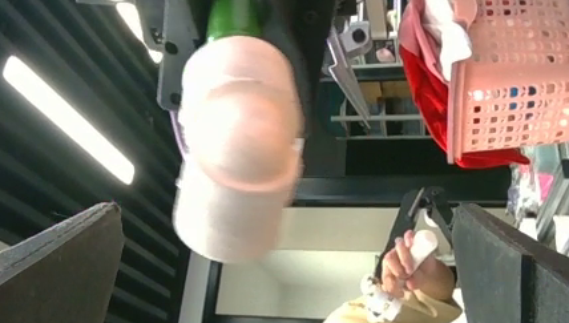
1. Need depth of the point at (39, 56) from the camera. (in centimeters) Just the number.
278.1
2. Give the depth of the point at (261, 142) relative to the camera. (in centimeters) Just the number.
15.6
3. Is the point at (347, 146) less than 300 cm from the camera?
no
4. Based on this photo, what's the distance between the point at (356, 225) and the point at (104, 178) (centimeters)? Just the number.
186.4
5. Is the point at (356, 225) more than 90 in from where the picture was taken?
yes
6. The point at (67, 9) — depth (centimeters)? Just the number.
298.9
